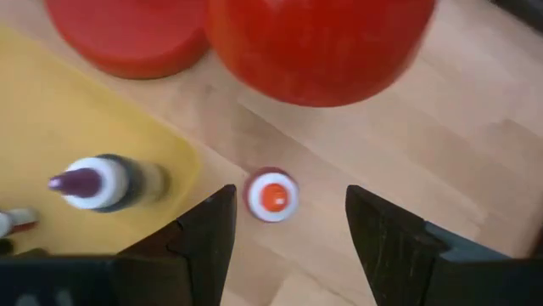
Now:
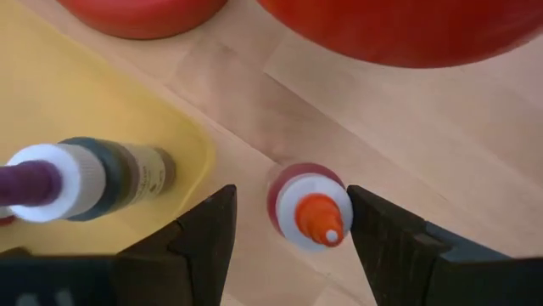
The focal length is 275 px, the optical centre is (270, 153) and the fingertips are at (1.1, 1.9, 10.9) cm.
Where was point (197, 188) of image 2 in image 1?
[188, 192]
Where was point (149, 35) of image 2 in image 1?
[147, 76]
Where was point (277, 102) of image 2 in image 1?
[249, 126]
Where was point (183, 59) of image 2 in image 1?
[175, 95]
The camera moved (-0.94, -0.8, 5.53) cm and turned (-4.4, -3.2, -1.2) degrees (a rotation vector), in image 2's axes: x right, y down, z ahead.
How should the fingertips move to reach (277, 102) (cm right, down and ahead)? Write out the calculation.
In image 1: (249, 126)
Lens distortion: small
Corrected for the turn = (249, 126) rotated by (4.4, 3.2, 1.2) degrees = (265, 104)
Parallax in x = 265 − 277 = -12 px
Pixels from centre = 265 − 270 = -5 px
Depth = (focal length × move right − pixels from centre × move ahead) / parallax = (275 × (-0.94) − (-5) × 5.53) / (-12) = (-258.5 − (-27.65)) / (-12) = -230.85 / (-12) = 19.2 cm
Right of the camera = (x − centre x) × depth / focal length = (277 − 270) × 19.2 / 275 = 0.5 cm
Down from the camera = (y − centre y) × depth / focal length = (102 − 153) × 19.2 / 275 = -3.6 cm
From the fingertips = (right, down, depth) − fingertips = (0.5, -3.6, 19.2) − (1.1, 1.9, 10.9) = (-0.6, -5.5, 8.3) cm
Between the fingers? no
